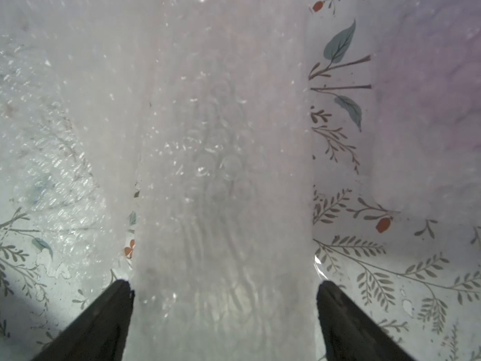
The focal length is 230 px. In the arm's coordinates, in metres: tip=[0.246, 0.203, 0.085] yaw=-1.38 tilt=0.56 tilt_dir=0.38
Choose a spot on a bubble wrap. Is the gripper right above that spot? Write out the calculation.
Bubble wrap: at (465, 19)
Spot straight below the gripper: (237, 248)
Error right in the picture ≈ 0.159 m
Error up in the picture ≈ 0.150 m
Picture right, in the arm's axes = (cos(yaw), sin(yaw)) = (cos(-1.38), sin(-1.38)) = (0.190, -0.982)
Picture up, in the arm's axes = (-sin(yaw), cos(yaw)) = (0.982, 0.190)
Move = error right · picture right + error up · picture up = 0.159 · (0.190, -0.982) + 0.150 · (0.982, 0.190) = (0.178, -0.128) m
Target = tip + move = (0.246, 0.203) + (0.178, -0.128) = (0.424, 0.075) m
Distance to move = √(0.178² + (-0.128)²) = 0.219 m
Lined up (within 0.02 m)? 0.219 ≥ 0.02, so no
